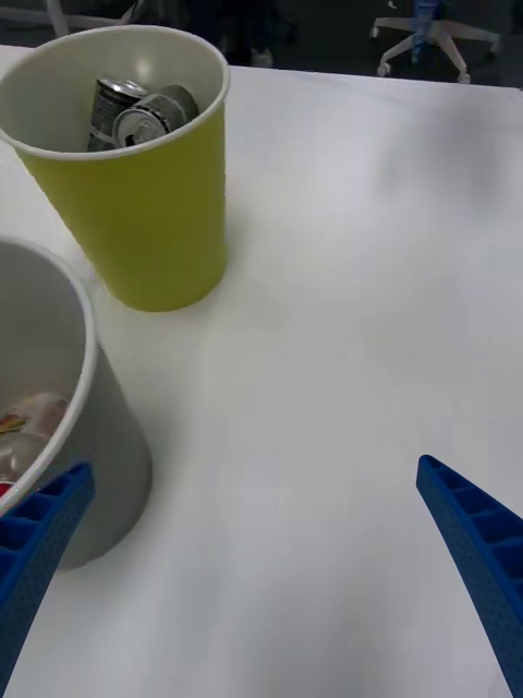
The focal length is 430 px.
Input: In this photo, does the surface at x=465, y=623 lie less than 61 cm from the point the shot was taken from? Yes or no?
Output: Yes
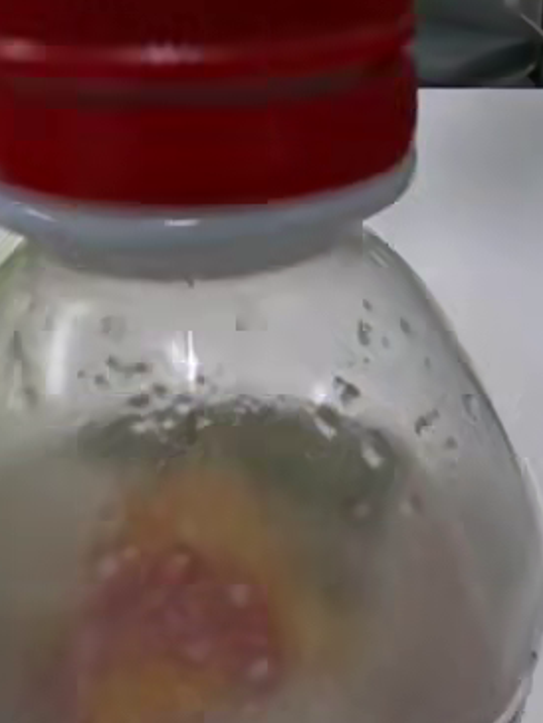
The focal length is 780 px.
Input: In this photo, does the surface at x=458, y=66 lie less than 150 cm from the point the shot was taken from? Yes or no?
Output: No
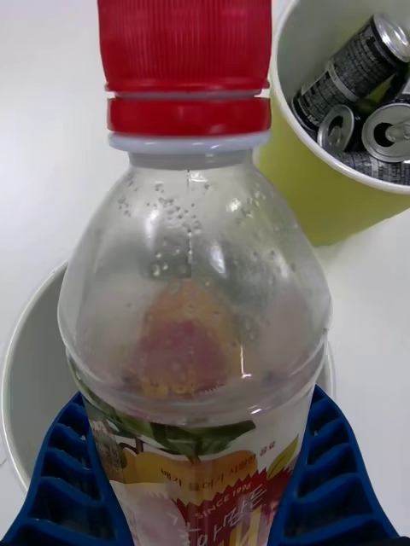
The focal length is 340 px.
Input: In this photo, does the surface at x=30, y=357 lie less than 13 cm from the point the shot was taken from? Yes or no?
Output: No
